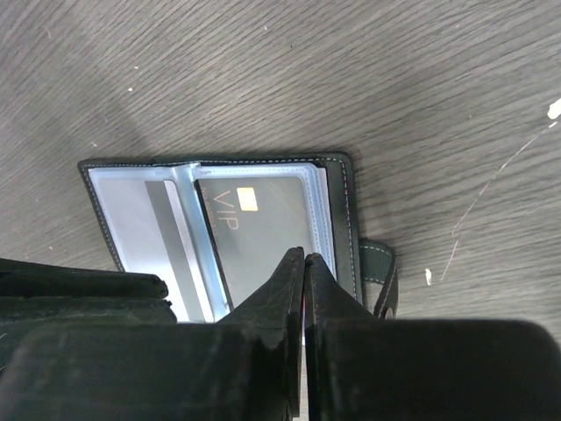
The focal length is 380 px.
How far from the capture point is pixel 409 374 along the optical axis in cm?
3.1

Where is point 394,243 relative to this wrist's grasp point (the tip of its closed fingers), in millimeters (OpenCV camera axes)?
(40, -6, 11)

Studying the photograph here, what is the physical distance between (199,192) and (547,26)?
15.2 centimetres

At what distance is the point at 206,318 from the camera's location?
0.217 m

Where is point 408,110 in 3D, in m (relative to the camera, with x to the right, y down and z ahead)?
(0.047, -0.037, 0.136)

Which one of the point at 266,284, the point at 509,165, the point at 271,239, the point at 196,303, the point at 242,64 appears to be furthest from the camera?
the point at 196,303

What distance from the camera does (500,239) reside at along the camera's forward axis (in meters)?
0.140

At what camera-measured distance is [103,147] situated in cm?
21.1

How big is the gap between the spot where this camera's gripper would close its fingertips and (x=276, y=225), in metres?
0.032

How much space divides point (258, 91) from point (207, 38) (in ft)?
0.099

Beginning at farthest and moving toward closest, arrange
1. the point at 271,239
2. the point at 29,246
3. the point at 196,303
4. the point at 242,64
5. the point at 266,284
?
the point at 29,246 → the point at 196,303 → the point at 271,239 → the point at 242,64 → the point at 266,284

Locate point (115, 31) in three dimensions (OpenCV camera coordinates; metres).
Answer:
(-0.074, -0.081, 0.178)

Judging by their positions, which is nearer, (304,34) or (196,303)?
(304,34)

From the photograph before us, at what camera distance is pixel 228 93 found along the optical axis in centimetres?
16.6

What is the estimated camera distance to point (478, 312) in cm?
15.6

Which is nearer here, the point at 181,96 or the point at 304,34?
the point at 304,34

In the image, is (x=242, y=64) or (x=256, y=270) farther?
(x=256, y=270)

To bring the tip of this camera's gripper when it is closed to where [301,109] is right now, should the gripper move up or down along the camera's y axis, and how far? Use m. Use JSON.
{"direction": "up", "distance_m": 0.061}

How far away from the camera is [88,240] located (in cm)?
25.1

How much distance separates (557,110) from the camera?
0.116 m

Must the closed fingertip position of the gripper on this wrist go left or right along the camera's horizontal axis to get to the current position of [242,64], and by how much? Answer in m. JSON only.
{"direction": "left", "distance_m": 0.025}

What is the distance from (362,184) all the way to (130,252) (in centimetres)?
14.4

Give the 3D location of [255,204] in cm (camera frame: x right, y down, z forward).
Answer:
(-1.1, -0.3, 17.7)

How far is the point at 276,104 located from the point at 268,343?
131 millimetres

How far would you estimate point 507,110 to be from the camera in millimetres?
122

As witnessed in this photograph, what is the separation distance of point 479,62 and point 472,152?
3.0 centimetres

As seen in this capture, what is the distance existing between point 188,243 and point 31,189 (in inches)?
5.04
